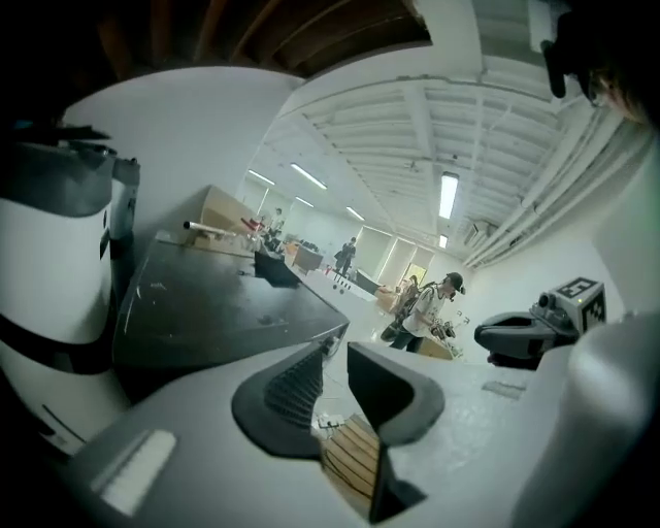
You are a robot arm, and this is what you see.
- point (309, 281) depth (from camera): 363.0 cm.
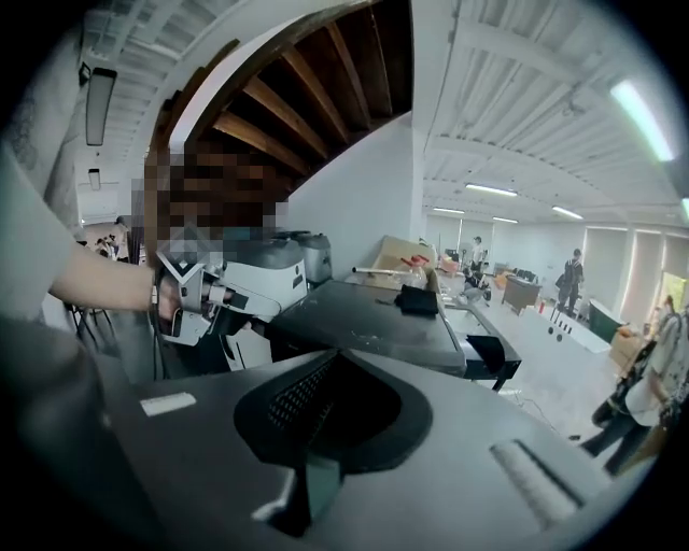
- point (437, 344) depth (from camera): 39.9 cm.
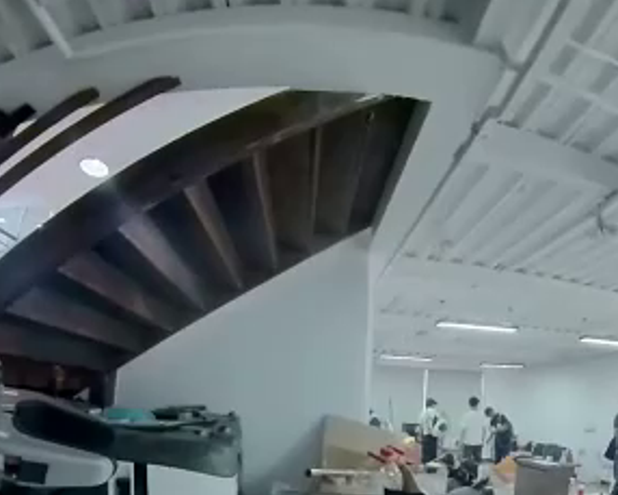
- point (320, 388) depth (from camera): 201.0 cm.
